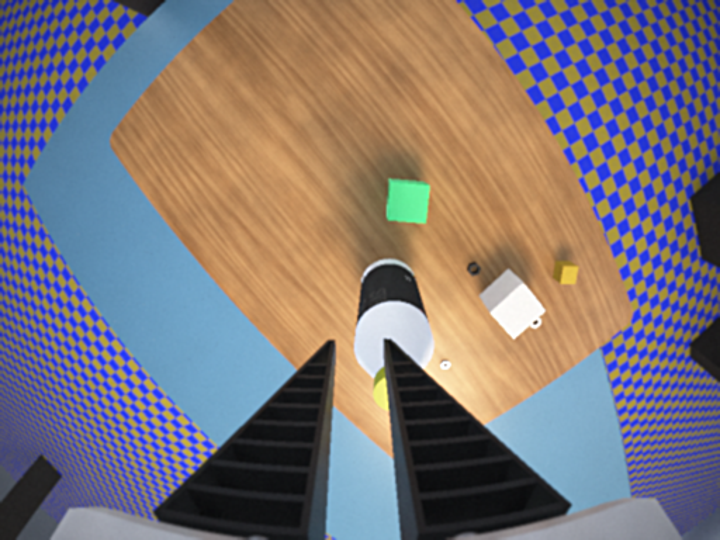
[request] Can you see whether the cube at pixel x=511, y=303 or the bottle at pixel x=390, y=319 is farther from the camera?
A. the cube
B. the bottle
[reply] A. the cube
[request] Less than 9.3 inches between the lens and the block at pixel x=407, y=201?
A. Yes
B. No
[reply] B. No
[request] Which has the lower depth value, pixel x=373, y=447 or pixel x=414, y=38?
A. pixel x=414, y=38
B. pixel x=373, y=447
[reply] A. pixel x=414, y=38
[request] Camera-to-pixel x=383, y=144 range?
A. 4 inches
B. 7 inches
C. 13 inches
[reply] C. 13 inches
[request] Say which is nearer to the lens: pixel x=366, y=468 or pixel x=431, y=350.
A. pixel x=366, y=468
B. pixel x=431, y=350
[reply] B. pixel x=431, y=350
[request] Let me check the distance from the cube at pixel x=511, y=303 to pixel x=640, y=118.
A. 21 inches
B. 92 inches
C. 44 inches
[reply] C. 44 inches
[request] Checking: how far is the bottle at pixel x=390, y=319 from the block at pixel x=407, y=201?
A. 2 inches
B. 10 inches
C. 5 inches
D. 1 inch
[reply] C. 5 inches
